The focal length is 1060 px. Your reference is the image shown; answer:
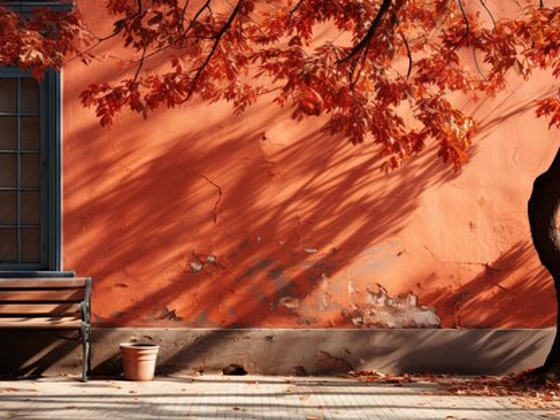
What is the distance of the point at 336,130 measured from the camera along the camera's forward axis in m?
8.96

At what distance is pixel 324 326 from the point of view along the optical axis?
1106 cm

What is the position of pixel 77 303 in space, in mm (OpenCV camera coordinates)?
(-2069, 960, 10807)

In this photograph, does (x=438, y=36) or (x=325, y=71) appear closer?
(x=325, y=71)

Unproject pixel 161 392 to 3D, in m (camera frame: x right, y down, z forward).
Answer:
(-1.10, 1.70, 9.89)

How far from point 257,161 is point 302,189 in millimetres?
560

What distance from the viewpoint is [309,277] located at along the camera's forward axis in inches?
436

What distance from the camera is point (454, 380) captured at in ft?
35.2

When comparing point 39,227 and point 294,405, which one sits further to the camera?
point 39,227

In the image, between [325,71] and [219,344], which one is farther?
[219,344]

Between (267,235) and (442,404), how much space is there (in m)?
2.75

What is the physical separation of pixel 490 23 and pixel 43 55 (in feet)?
15.6

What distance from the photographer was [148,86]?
999cm

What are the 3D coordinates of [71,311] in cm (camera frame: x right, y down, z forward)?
(-212, 104, 1079)

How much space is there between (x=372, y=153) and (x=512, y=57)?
2.05 m

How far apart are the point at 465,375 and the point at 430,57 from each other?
3.29 meters

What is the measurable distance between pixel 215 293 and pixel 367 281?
1.58 meters

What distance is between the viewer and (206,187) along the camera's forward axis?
36.3 ft

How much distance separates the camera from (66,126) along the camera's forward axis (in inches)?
433

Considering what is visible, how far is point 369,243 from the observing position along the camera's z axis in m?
11.1

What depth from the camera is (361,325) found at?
11074 millimetres
